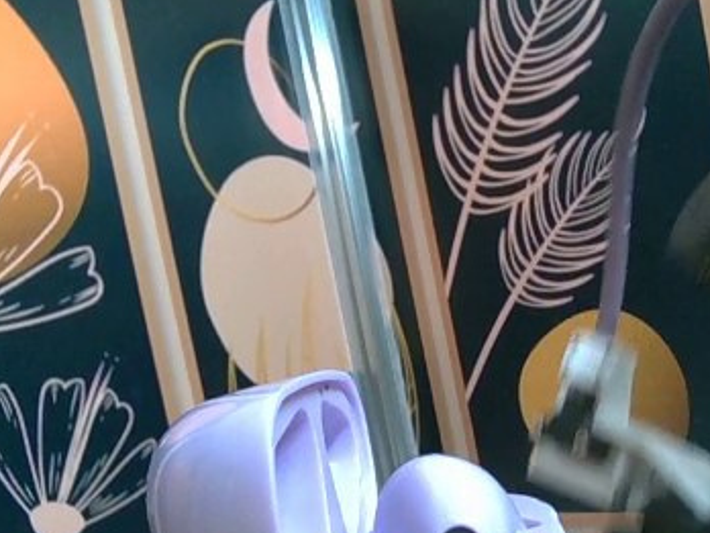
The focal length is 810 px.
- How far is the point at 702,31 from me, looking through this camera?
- 682 millimeters
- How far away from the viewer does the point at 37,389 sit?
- 624 millimeters
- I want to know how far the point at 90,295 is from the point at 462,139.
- 389 millimeters
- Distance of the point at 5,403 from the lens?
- 604 millimeters
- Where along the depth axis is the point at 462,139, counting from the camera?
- 836 millimeters
